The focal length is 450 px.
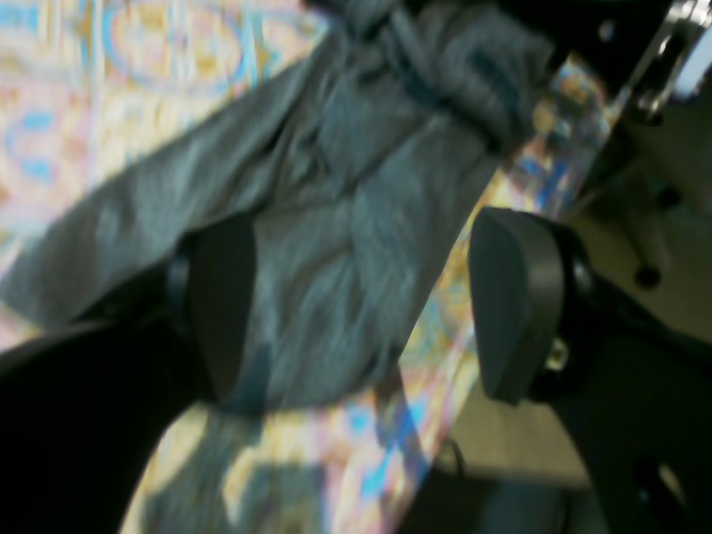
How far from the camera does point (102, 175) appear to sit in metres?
0.238

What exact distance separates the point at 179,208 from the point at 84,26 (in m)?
0.126

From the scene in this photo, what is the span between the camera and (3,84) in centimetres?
24.0

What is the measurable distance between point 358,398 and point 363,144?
0.503ft

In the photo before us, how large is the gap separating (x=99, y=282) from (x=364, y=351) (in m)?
0.134

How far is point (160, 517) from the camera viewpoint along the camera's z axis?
0.196 m

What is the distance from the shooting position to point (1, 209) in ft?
0.719

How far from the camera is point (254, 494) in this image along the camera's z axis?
209 millimetres

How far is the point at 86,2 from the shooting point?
0.885 feet

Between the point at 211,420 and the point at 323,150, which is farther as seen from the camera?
the point at 323,150

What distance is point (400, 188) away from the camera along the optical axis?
281 mm

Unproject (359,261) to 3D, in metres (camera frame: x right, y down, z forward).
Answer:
(0.002, -0.003, 0.255)

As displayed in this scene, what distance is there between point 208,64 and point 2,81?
4.14 inches

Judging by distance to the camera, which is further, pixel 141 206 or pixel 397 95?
pixel 397 95

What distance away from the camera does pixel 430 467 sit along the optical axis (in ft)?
0.797

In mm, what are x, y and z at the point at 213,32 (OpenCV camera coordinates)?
(-90, -149, 290)

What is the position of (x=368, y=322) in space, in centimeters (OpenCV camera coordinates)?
(0.7, 3.0, 24.6)

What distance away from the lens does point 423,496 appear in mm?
236

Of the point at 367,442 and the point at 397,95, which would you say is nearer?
the point at 367,442

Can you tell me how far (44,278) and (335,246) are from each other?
0.139 metres

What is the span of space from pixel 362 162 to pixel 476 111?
9.5 cm
